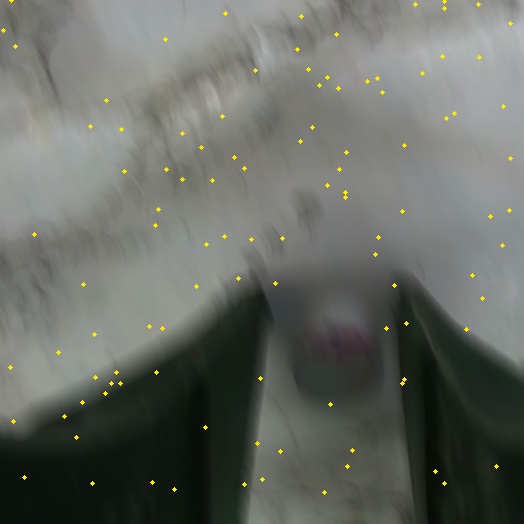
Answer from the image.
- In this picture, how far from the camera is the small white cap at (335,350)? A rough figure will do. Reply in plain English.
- 0.13 m.
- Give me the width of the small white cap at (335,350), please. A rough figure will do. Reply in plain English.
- 0.02 m
